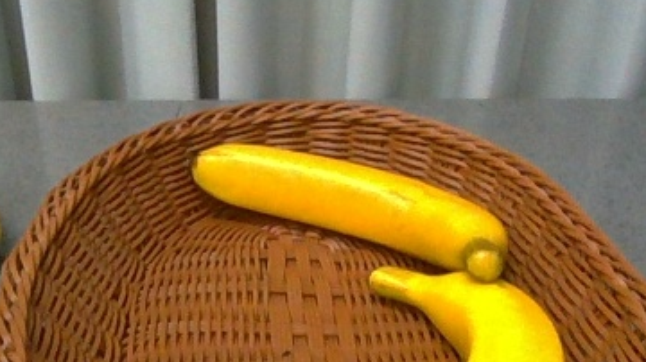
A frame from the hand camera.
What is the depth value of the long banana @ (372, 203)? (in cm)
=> 38.2 cm
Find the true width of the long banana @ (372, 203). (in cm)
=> 3.9 cm
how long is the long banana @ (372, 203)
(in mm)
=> 175 mm
